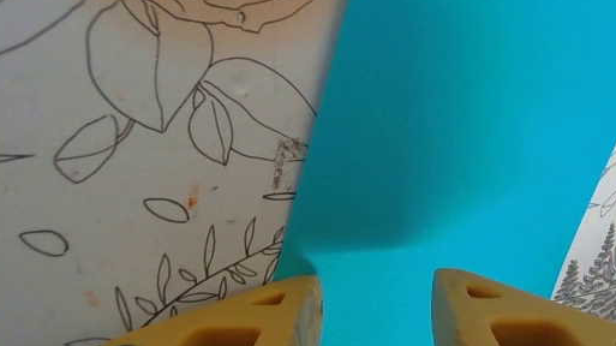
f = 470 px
Starting from the current fingertip position, how should the arm move in the gripper frame to reach the paper near (467, 130) (inches)?

It needs 0.7 inches right, 1.1 inches up and 0.7 inches forward.

